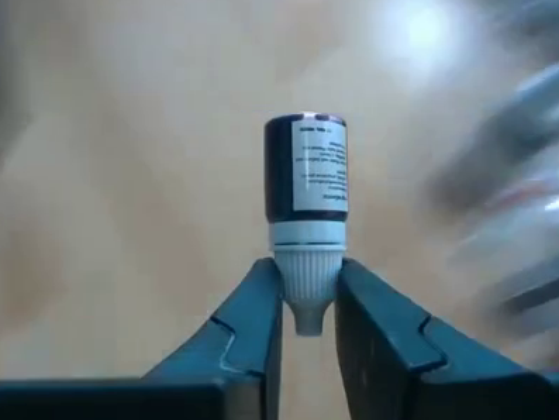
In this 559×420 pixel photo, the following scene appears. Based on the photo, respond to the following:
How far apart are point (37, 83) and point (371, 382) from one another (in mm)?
277

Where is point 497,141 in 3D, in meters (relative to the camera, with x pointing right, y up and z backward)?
(0.145, 0.046, -0.306)

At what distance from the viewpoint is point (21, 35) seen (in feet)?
0.948

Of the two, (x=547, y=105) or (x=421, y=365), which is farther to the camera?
(x=547, y=105)

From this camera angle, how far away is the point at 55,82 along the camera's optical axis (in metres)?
0.277

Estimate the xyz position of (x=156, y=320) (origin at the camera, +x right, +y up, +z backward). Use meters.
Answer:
(-0.061, -0.055, -0.226)

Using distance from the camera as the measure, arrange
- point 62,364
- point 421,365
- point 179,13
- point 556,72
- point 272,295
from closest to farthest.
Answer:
point 421,365
point 272,295
point 62,364
point 179,13
point 556,72

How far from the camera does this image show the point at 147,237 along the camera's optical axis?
24.3 cm

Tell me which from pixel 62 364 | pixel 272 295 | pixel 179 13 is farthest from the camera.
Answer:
pixel 179 13

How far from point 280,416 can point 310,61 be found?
0.221m

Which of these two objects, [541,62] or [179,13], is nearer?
[179,13]

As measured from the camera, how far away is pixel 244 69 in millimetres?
301

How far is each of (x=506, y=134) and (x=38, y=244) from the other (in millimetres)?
295

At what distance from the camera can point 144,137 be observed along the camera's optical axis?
26.9 centimetres

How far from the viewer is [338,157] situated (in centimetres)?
9.8

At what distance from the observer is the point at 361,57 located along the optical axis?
32.1 cm

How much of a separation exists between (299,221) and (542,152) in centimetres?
27.8

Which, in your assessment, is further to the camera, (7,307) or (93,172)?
(93,172)

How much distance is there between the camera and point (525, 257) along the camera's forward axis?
272 millimetres

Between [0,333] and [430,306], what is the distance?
217 millimetres

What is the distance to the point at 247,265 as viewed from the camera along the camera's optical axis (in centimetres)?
24.5

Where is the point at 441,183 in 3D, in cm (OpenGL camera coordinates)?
(10.0, 1.6, -28.5)
